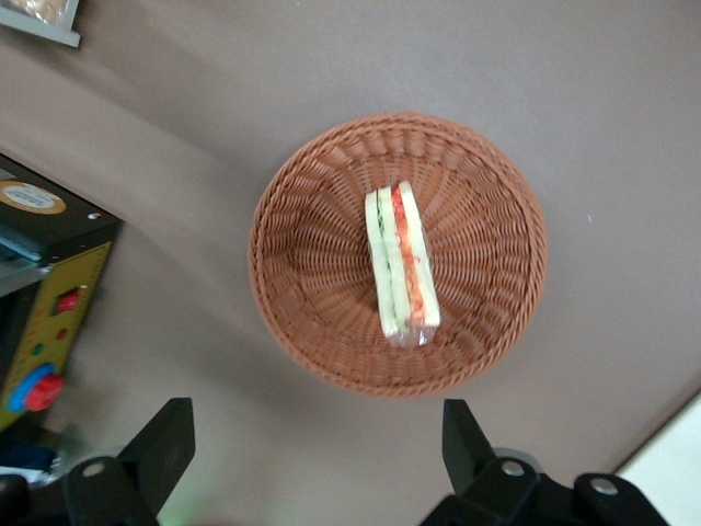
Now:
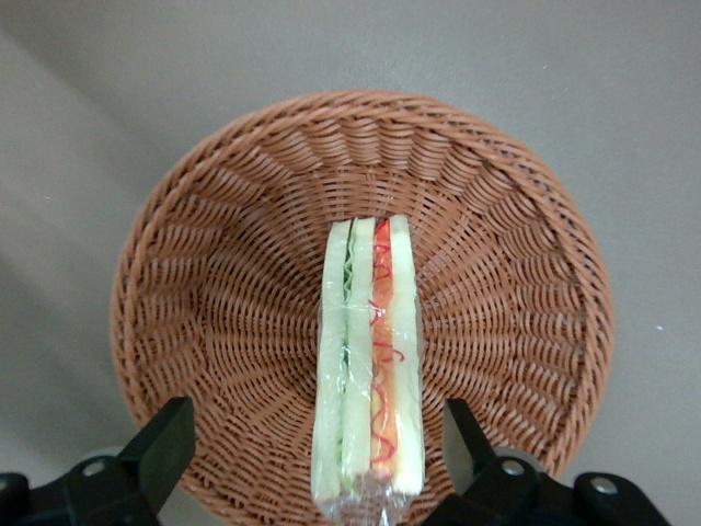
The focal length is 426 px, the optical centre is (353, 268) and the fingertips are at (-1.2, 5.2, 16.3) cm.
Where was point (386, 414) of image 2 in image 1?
[415, 288]
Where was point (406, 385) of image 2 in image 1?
[423, 273]
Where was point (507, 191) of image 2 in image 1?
[465, 155]
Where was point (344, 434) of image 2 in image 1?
[395, 302]
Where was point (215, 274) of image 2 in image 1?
[300, 240]
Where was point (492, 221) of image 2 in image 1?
[463, 173]
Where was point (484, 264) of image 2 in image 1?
[463, 200]
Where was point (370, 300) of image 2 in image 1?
[396, 233]
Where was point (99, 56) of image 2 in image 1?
[205, 123]
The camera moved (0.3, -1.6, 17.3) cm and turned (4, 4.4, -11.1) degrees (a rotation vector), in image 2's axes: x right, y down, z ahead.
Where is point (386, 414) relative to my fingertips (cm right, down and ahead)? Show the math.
In image 1: (415, 288)
Lens distortion: small
Without the rotation = (415, 288) rotated by (-4, -4.4, 11.1) degrees = (375, 326)
Disparity in y = 326 - 414 = -88 px
Pixels from centre = 326 - 268 = 58 px
Depth = (focal length * move down - pixels from centre * move ahead) / disparity = (426 * (-1.6) - 58 * 17.3) / (-88) = (-681.6 - 1003.4) / (-88) = -1685 / (-88) = 19.1 cm
Right of the camera = (x - centre x) * depth / focal length = (386 - 353) * 19.1 / 426 = 1.5 cm
Down from the camera = (y - centre y) * depth / focal length = (414 - 268) * 19.1 / 426 = 6.5 cm
Offset = (right, down, depth) - fingertips = (1.5, 6.5, 19.1) - (-1.2, 5.2, 16.3) = (2.7, 1.3, 2.8) cm
Would the fingertips close on that exact spot? no
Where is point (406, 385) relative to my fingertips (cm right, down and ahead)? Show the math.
In image 1: (423, 273)
Lens distortion: small
Without the rotation = (423, 273) rotated by (-4, -4.4, 11.1) degrees = (385, 313)
Disparity in y = 313 - 385 = -72 px
Pixels from centre = 313 - 268 = 45 px
Depth = (focal length * move down - pixels from centre * move ahead) / disparity = (426 * (-1.6) - 45 * 17.3) / (-72) = (-681.6 - 778.5) / (-72) = -1460.1 / (-72) = 20.3 cm
Right of the camera = (x - centre x) * depth / focal length = (406 - 353) * 20.3 / 426 = 2.5 cm
Down from the camera = (y - centre y) * depth / focal length = (385 - 268) * 20.3 / 426 = 5.6 cm
Offset = (right, down, depth) - fingertips = (2.5, 5.6, 20.3) - (-1.2, 5.2, 16.3) = (3.7, 0.4, 4.0) cm
Would the fingertips close on that exact spot? no
